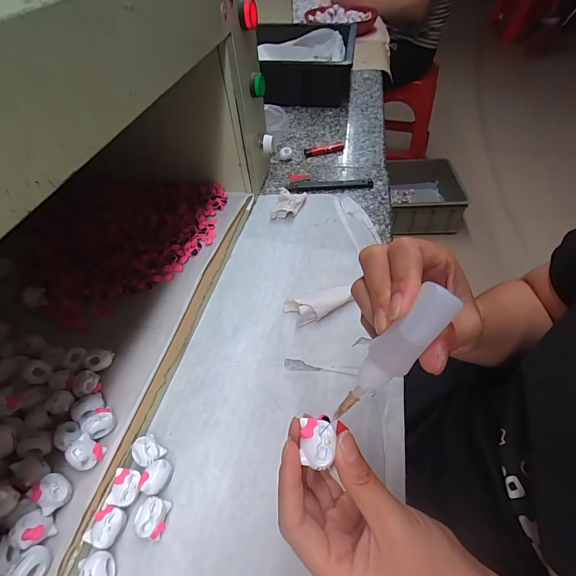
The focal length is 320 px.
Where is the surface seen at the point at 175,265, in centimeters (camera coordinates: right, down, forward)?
(-14.3, -2.9, 40.8)

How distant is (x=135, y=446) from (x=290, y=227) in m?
0.34

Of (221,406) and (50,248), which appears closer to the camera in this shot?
(221,406)

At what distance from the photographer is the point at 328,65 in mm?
735

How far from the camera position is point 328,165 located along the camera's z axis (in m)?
0.62

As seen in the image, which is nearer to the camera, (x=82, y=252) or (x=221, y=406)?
(x=221, y=406)

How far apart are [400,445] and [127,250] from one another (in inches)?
15.39

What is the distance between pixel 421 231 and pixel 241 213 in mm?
1598

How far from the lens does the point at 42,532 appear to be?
0.23 meters

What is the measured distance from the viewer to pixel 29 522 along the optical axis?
23.0cm

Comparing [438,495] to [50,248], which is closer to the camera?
[438,495]

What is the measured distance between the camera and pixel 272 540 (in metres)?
0.24

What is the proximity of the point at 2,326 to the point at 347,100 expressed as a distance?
0.89 m

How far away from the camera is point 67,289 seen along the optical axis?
1.284ft

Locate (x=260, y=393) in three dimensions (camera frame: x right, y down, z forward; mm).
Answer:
(-27, 104, 314)

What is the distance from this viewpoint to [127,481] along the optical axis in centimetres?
25.6

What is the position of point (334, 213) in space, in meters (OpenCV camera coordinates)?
(0.073, -0.117, 0.502)

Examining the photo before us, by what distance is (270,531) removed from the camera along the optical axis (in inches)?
9.70

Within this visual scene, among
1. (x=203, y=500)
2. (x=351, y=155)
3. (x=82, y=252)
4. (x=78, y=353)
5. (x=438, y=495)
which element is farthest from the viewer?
(x=351, y=155)

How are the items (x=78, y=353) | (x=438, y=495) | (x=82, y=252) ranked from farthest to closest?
(x=82, y=252) → (x=78, y=353) → (x=438, y=495)

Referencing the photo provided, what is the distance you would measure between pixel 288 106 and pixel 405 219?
1.12 m

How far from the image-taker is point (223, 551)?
9.45 inches

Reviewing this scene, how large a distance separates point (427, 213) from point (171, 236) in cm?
165.6
